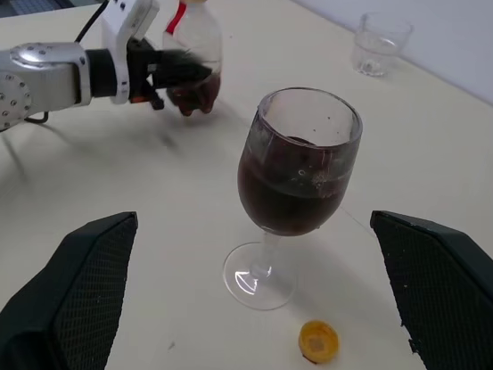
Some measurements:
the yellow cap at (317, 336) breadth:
3.0cm
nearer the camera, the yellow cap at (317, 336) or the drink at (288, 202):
the drink
